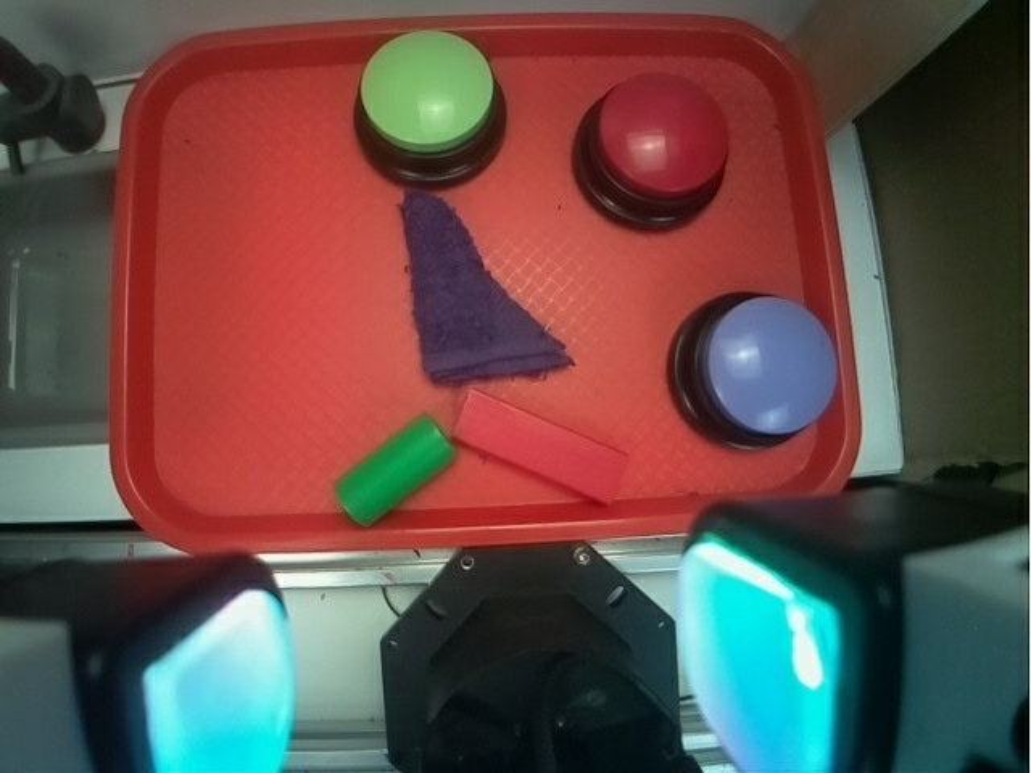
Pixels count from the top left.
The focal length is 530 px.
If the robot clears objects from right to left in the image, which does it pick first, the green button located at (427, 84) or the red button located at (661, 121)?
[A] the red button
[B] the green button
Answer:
[A]
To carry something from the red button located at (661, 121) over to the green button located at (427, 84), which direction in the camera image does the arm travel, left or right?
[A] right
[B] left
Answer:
[B]
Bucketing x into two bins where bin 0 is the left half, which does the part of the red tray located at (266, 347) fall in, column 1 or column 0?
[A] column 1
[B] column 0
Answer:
[B]
